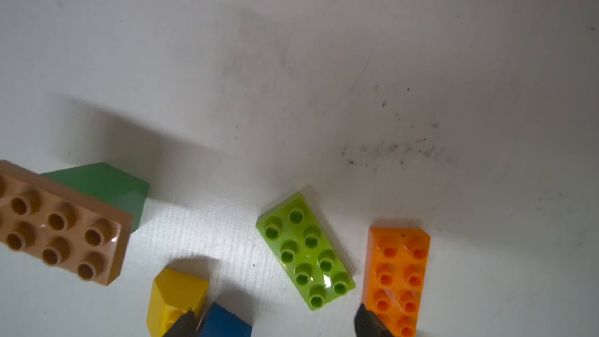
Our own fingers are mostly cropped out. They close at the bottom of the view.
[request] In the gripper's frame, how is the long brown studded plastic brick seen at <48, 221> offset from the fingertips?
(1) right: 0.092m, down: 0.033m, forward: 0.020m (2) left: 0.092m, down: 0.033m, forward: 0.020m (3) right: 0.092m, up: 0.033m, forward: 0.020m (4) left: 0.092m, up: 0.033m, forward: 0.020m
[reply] 4
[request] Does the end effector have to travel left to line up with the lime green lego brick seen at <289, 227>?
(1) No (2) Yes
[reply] 1
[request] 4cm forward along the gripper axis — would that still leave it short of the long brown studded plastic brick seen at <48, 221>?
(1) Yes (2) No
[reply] 2
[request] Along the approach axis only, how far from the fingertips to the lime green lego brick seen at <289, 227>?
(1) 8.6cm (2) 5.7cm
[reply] 2
